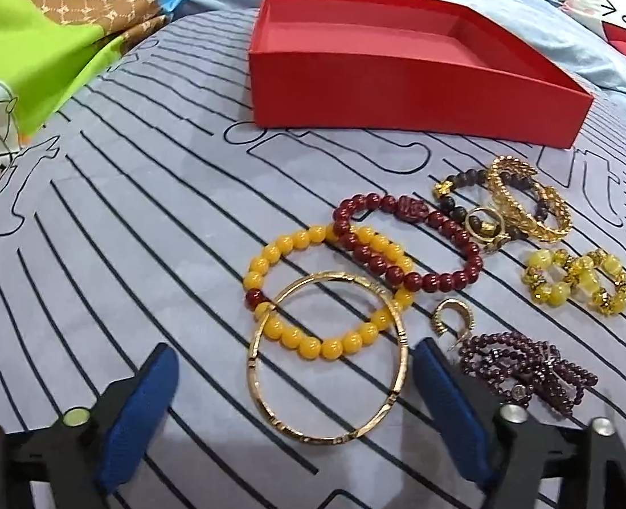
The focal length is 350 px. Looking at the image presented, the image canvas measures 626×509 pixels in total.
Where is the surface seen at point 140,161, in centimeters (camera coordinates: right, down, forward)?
(-9.8, -5.3, 17.8)

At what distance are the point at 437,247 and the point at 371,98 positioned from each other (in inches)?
3.67

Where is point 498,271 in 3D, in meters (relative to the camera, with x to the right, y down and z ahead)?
(0.086, 0.008, 0.147)

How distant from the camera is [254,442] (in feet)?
0.332

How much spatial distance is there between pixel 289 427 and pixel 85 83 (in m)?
0.337

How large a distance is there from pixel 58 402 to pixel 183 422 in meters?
0.053

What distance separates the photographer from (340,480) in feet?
0.311

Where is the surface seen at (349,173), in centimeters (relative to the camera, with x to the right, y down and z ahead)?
(1.9, -4.2, 17.8)

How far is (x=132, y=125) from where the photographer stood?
20.1cm

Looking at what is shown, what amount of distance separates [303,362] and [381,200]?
0.084 m

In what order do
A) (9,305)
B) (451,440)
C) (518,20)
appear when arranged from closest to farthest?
(451,440), (9,305), (518,20)

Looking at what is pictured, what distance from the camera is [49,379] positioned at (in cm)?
10.3

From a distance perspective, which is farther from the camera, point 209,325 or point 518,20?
point 518,20

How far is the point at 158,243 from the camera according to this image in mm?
145

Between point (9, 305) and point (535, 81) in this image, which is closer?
point (9, 305)

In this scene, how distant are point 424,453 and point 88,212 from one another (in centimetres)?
18.5

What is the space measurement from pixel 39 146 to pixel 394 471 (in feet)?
0.932

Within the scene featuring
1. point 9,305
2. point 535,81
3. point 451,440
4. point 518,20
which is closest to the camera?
point 451,440

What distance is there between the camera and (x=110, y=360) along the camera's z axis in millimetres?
112

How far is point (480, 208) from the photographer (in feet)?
0.524

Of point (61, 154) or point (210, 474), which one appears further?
point (61, 154)

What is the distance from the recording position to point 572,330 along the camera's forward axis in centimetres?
12.8

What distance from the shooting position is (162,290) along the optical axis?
132 millimetres
